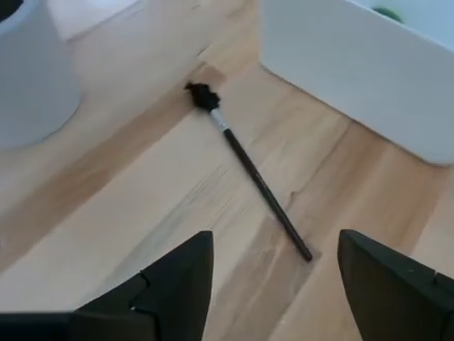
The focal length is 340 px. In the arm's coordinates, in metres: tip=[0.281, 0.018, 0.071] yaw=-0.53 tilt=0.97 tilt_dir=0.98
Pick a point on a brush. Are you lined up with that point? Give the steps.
Brush: pixel (205, 98)
Where the gripper would land if lowered vertically: (256, 314)
Error right in the picture ~ -0.038 m
Error up in the picture ~ 0.147 m
Picture right, in the arm's axes = (cos(yaw), sin(yaw)) = (cos(-0.53), sin(-0.53)) = (0.863, -0.506)
Picture up, in the arm's axes = (-sin(yaw), cos(yaw)) = (0.506, 0.863)
Move = error right * picture right + error up * picture up = -0.038 * (0.863, -0.506) + 0.147 * (0.506, 0.863) = (0.042, 0.146) m
Target = tip + move = (0.281, 0.018) + (0.042, 0.146) = (0.323, 0.164) m
Distance to move = sqrt(0.042**2 + 0.146**2) = 0.152 m
Lined up (within 0.02 m)? 0.152 >= 0.02, so no
